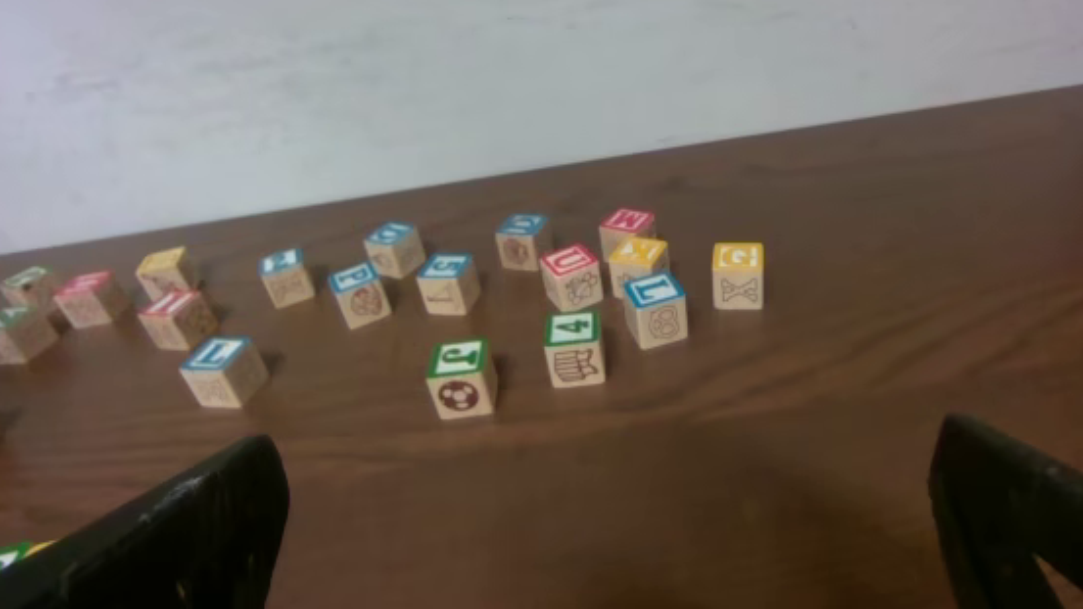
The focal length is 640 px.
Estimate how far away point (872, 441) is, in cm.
29.6
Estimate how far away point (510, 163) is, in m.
0.62
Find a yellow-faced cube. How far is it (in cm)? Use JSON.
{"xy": [739, 255], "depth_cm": 39.2}
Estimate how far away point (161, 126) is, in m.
0.57
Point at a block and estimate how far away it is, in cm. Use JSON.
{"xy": [224, 367], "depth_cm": 36.3}
